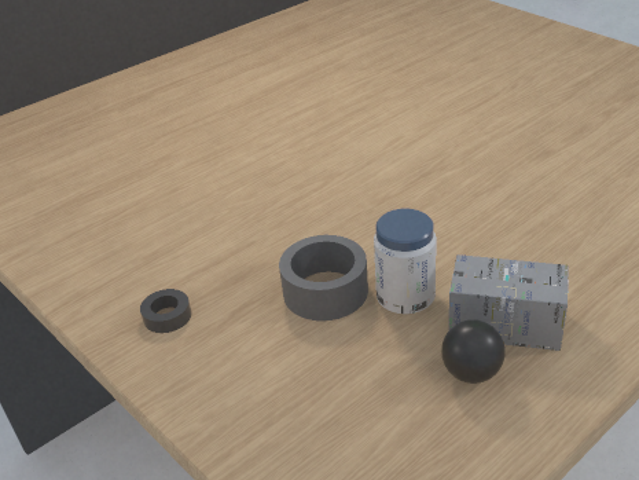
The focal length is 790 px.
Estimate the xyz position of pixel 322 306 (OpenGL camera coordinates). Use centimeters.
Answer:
(0.4, -7.6, -91.2)

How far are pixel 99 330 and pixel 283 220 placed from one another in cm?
28.6

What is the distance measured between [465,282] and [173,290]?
1.147ft

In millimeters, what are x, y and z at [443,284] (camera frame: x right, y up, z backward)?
(152, -54, -960)

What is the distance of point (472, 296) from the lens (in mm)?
838

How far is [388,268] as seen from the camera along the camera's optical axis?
884 millimetres

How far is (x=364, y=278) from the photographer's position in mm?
930

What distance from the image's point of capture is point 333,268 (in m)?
0.993

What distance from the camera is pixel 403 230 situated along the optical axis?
0.872 m

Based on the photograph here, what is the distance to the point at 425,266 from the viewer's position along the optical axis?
2.887 ft

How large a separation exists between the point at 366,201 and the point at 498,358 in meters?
0.382

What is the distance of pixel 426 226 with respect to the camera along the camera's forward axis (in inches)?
34.43

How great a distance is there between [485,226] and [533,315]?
235 mm

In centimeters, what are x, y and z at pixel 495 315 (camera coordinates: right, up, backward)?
(19.1, -8.2, -84.6)

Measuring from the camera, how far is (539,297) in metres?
0.823

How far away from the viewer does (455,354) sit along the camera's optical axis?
2.612ft
